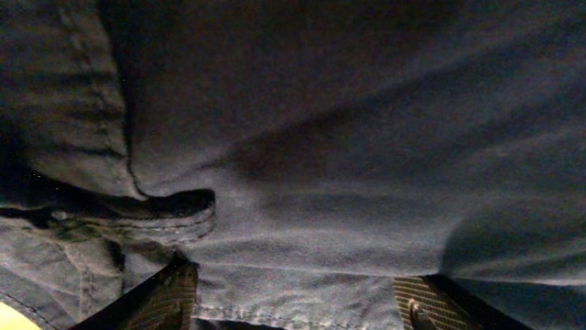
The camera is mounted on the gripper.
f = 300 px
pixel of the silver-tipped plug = No silver-tipped plug in this image.
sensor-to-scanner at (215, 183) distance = Not in this picture.
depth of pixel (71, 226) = 7.9 centimetres.
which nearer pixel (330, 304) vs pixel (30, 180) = Pixel (30, 180).
